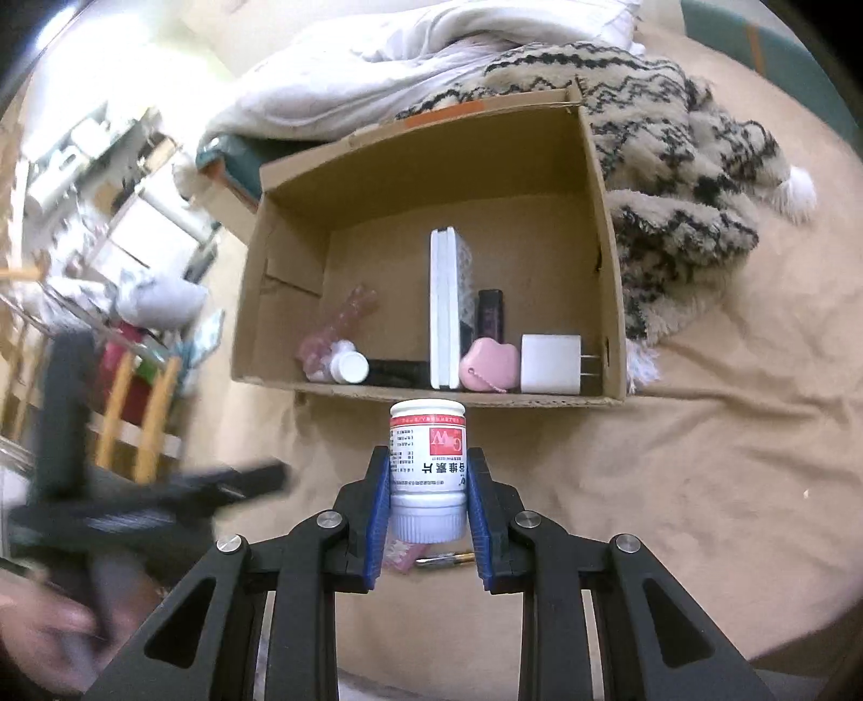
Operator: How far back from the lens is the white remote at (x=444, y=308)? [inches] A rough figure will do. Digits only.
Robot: 9
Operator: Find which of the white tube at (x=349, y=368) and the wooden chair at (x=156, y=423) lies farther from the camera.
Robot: wooden chair
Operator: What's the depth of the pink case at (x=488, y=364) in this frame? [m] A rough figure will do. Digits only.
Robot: 0.23
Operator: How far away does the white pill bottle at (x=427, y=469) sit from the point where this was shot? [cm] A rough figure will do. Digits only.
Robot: 10
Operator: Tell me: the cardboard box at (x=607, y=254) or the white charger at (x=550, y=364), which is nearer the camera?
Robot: cardboard box
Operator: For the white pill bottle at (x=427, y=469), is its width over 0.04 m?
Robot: No
